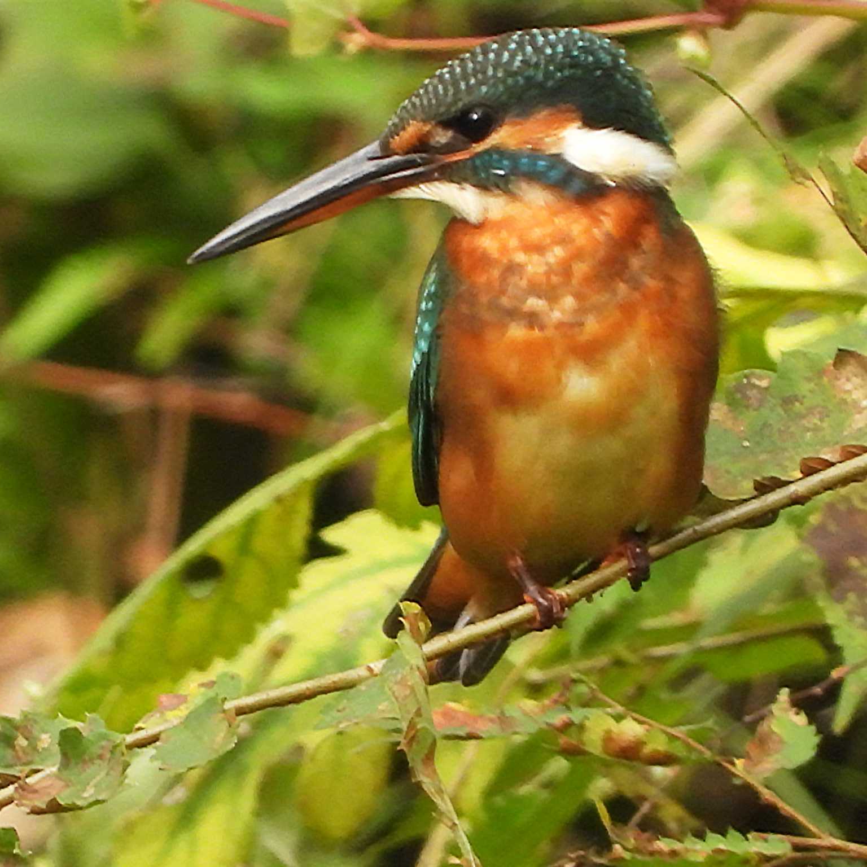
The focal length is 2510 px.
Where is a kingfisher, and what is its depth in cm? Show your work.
Pixel: (537, 319)
Opposite edges: (518, 33), (555, 620)
Size in the image = sqrt((555 - 518)**2 + (620 - 33)**2) = 588 px
Physical size ~ 10.3 cm
Depth = focal length * physical size / size in the image = 2510 * 10.3 / 588 = 44.0 cm
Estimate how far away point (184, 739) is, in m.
0.365
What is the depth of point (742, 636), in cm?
48.1
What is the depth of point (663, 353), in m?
0.427
